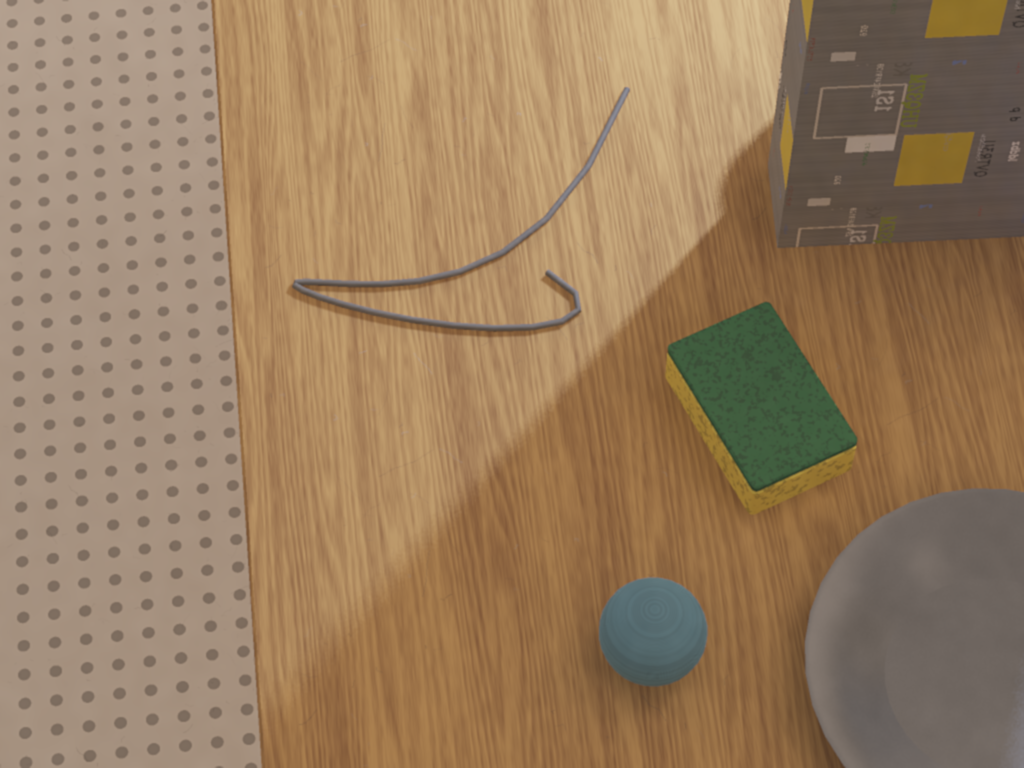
What's the z-distance of the spot at pixel (930, 182) from the camera? I need it in cm. Write numbers in words. Answer: one hundred forty-five centimetres
What's the z-distance of the ball at (653, 631) from the camera? I need it in cm. Write numbers in words. Answer: one hundred thirty-three centimetres
What's the z-distance of the sponge at (760, 407) from the camera? I need it in cm. Write numbers in words. Answer: one hundred forty-one centimetres
What's the z-distance of the spot at pixel (49, 42) from the camera? I need it in cm. Write numbers in words. Answer: two hundred seventy-five centimetres
What's the z-distance of the spot at pixel (782, 466) from the camera? I need it in cm. Write numbers in words. Answer: one hundred thirty-nine centimetres
